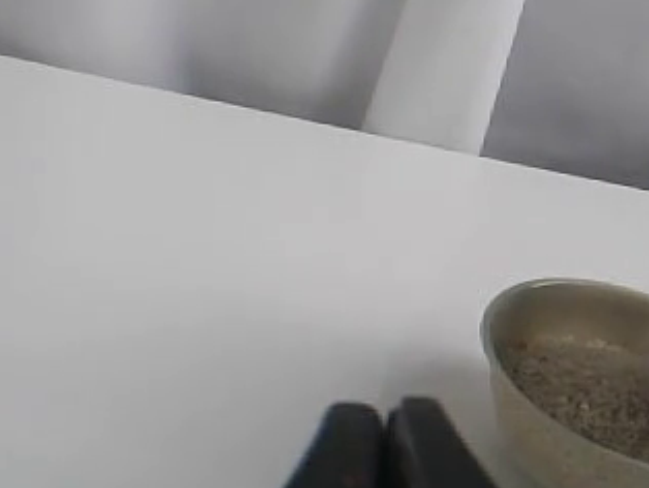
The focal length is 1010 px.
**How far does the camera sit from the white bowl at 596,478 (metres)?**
Estimated at 0.36m.

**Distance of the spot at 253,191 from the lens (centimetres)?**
Approximately 59cm.

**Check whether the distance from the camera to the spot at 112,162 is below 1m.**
Yes

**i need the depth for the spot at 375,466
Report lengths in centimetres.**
That's 10cm.

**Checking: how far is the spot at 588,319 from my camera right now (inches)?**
I'd say 18in.

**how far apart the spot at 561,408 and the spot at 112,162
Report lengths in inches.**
It's about 12in.

